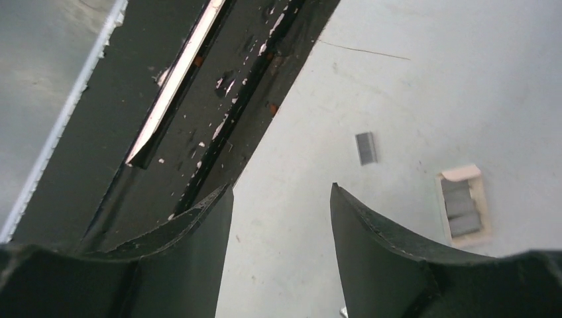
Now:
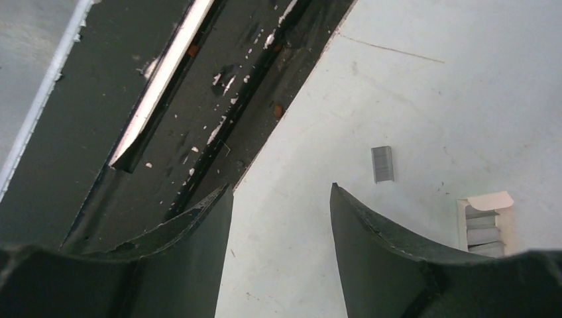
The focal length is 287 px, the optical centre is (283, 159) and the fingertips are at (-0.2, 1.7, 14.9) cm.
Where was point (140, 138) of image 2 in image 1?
[153, 137]
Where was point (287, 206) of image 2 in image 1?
[286, 191]
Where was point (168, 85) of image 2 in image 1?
[178, 90]
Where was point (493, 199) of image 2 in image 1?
[464, 171]
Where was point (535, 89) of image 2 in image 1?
[487, 77]
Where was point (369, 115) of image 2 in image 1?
[351, 107]
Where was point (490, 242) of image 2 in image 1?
[467, 213]
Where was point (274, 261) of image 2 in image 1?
[276, 244]
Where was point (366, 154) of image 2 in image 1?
[351, 140]
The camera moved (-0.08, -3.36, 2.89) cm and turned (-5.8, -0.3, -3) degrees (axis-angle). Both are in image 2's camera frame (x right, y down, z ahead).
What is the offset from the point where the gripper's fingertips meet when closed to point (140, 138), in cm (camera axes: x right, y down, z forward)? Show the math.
In image 1: (153, 137)
Lens distortion: small
With the camera's turn undone = (153, 137) rotated by (5.8, 0.3, 3) degrees = (155, 101)
Disparity in y = 101 - 138 = -37 px
Pixels from centre = 101 - 159 = -58 px
Depth = (focal length * move down - pixels from centre * move ahead) / disparity = (287 * (-3.36) - (-58) * 2.89) / (-37) = (-964.32 - (-167.62)) / (-37) = -796.7 / (-37) = 21.5 cm
Right of the camera = (x - centre x) * depth / focal length = (140 - 283) * 21.5 / 287 = -10.7 cm
Down from the camera = (y - centre y) * depth / focal length = (138 - 159) * 21.5 / 287 = -1.6 cm
From the fingertips = (right, down, depth) - fingertips = (-10.7, -1.6, 21.5) - (-0.2, 1.7, 14.9) = (-10.5, -3.3, 6.6) cm
Between the fingers? no
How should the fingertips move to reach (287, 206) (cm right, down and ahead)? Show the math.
In image 1: (286, 191)
Lens distortion: small
With the camera's turn undone = (286, 191) rotated by (5.8, 0.3, 3) degrees = (287, 162)
Disparity in y = 162 - 206 = -44 px
Pixels from centre = 162 - 159 = 3 px
Depth = (focal length * move down - pixels from centre * move ahead) / disparity = (287 * (-3.36) - 3 * 2.89) / (-44) = (-964.32 - 8.67) / (-44) = -972.99 / (-44) = 22.1 cm
Right of the camera = (x - centre x) * depth / focal length = (287 - 283) * 22.1 / 287 = 0.3 cm
Down from the camera = (y - centre y) * depth / focal length = (206 - 159) * 22.1 / 287 = 3.6 cm
From the fingertips = (right, down, depth) - fingertips = (0.3, 3.6, 22.1) - (-0.2, 1.7, 14.9) = (0.5, 1.9, 7.2) cm
Between the fingers? no
